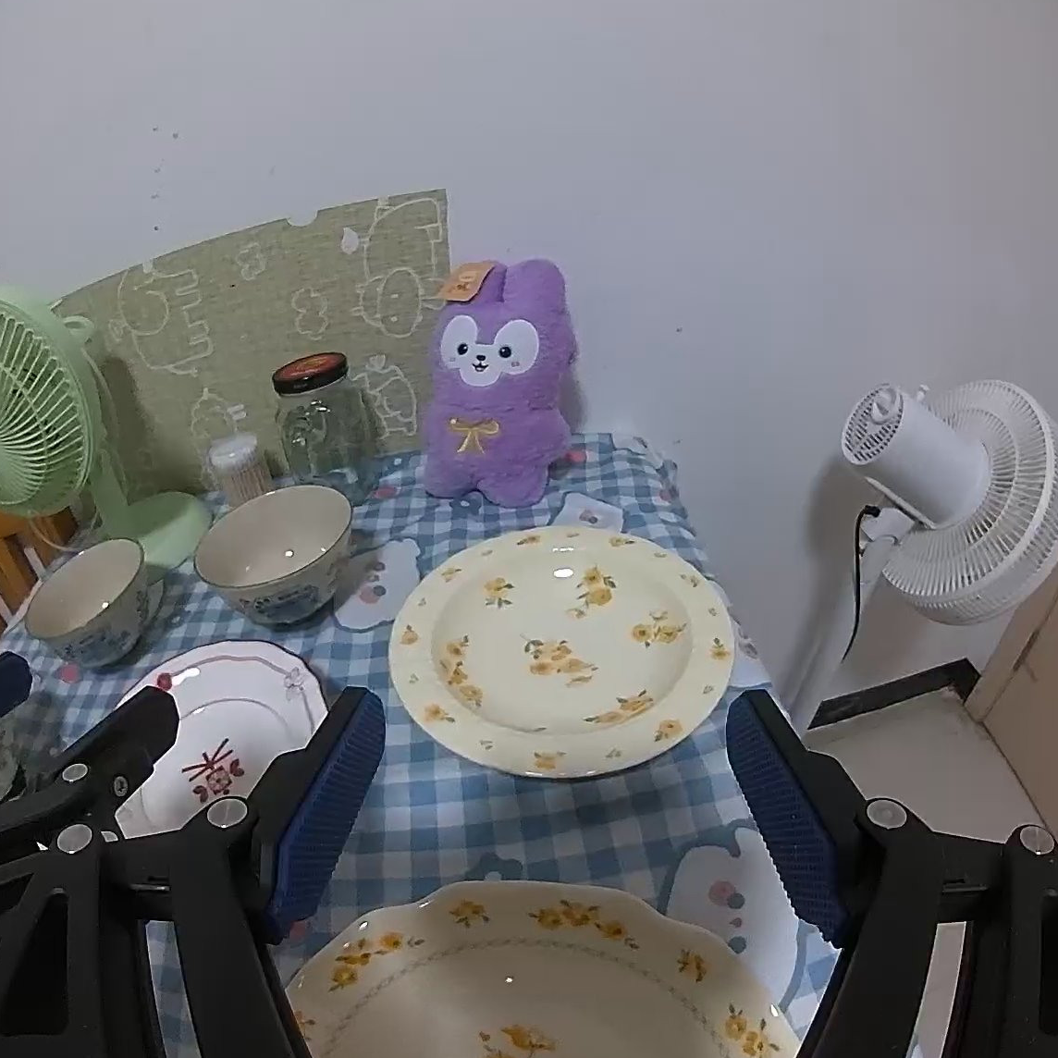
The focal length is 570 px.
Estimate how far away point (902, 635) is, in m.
0.973
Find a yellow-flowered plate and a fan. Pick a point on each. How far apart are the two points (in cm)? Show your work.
Yellow-flowered plate: at (548, 650), depth ≈ 36.2 cm
Fan: at (975, 471), depth ≈ 46.9 cm
Gap in the image plane ≈ 46.5 cm
Depth gap = 46.9 - 36.2 = 10.7 cm
Straight-line distance = sqrt(gap in the image plane^2 + depth gap^2) = sqrt(46.5^2 + 10.7^2) = 47.7 cm
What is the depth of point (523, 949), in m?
0.201
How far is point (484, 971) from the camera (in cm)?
19.4
